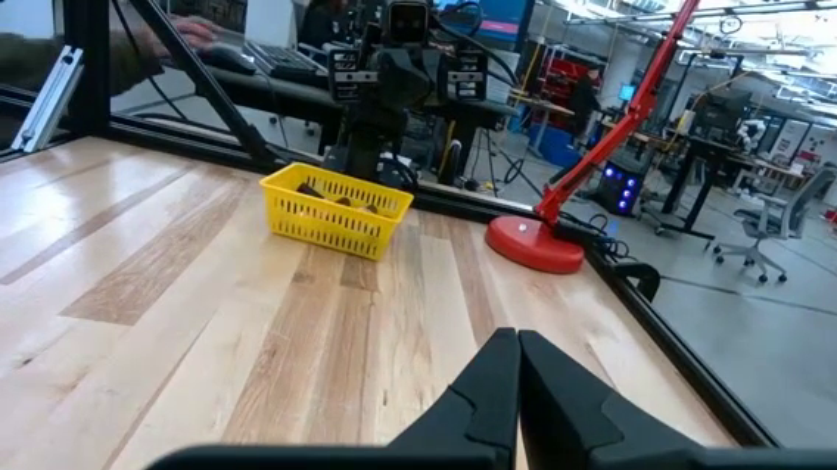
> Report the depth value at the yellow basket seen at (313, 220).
52.0 centimeters
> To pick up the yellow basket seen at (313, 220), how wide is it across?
14.6 centimeters
